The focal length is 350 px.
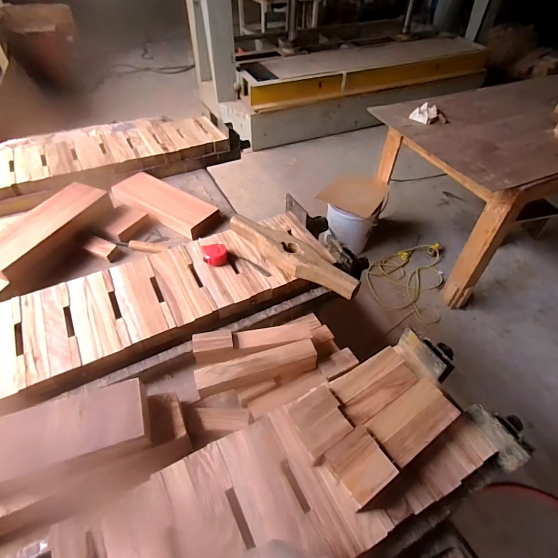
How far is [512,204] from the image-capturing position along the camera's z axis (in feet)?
4.65

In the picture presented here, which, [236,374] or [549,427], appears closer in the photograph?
[236,374]

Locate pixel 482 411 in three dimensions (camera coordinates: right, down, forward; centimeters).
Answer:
(36.9, 23.9, 63.9)

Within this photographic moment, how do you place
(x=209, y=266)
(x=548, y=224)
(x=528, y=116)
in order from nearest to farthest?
(x=209, y=266) → (x=528, y=116) → (x=548, y=224)

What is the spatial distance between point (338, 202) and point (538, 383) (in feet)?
4.29

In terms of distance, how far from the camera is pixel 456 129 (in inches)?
64.65

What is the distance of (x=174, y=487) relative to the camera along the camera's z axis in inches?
22.77

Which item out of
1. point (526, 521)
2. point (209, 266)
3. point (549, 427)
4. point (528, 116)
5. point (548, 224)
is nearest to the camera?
point (209, 266)

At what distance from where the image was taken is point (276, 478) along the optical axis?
59.4cm

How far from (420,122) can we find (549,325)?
1172mm

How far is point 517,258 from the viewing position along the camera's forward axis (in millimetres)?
2150

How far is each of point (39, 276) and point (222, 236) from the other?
1.628 ft

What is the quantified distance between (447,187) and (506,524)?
2.05 m

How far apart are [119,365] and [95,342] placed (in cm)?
7.1

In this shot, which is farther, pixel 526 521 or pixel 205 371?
pixel 526 521

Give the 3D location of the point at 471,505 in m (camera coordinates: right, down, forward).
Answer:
(0.703, 0.827, 1.294)

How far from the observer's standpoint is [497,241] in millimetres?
1561

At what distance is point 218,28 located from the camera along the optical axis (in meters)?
2.41

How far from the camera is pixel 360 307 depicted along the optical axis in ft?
6.16

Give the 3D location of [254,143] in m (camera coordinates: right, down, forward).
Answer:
(-0.196, -1.071, 2.793)

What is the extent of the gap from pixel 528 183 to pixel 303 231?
1.01 metres

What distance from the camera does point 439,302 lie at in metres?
2.01

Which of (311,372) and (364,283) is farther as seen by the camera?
(364,283)
